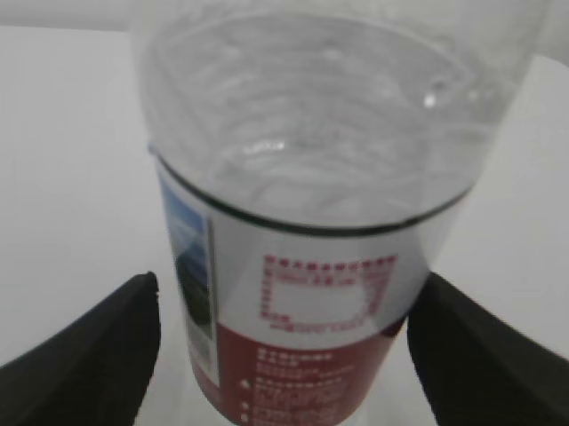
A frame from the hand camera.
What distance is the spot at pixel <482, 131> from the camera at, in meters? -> approx. 0.302 meters
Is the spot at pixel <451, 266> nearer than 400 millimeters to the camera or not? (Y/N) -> Y
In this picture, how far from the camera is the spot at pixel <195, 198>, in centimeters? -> approx. 6.8 centimeters
